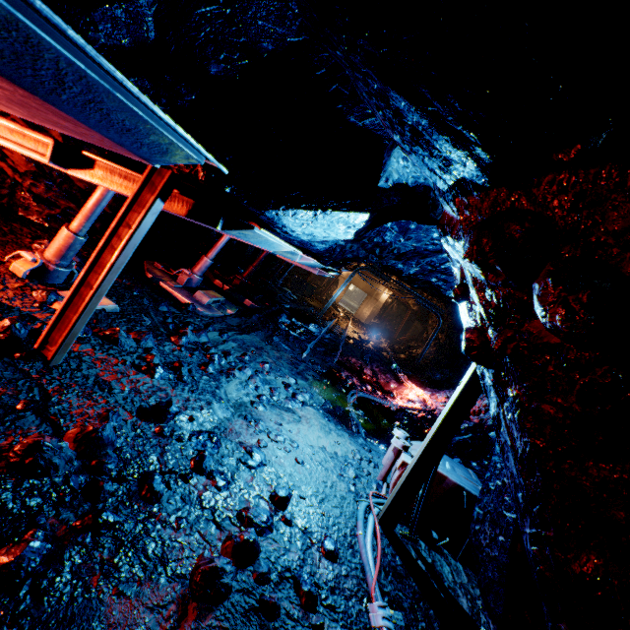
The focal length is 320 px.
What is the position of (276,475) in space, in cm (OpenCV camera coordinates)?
(-43, 177, 346)

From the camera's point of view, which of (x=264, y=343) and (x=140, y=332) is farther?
(x=264, y=343)

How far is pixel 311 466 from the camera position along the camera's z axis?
4.00 metres

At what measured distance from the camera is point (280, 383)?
5.96 m

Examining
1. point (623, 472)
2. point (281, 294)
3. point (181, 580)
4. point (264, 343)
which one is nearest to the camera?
point (623, 472)

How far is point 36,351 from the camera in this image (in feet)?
9.16

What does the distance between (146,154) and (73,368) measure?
2310 mm

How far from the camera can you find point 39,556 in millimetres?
1689

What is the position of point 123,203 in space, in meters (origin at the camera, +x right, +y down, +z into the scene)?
(-4.22, -2.46, 6.94)

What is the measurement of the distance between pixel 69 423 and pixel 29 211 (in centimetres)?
467

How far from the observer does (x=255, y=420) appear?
13.5 ft

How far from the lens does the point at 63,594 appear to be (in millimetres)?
1683

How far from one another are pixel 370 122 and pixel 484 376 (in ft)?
6.17

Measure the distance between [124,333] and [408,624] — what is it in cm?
407

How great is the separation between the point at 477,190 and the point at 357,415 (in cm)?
617

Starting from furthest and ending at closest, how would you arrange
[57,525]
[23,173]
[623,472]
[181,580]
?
[23,173]
[181,580]
[57,525]
[623,472]

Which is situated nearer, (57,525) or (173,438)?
(57,525)

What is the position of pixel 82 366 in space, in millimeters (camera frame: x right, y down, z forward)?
(-2242, 498, 3033)

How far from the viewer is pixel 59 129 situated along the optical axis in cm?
180

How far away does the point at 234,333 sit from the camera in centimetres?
668

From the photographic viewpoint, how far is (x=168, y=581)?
6.61 ft

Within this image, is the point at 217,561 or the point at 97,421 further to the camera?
the point at 97,421

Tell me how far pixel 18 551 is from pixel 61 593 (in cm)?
32
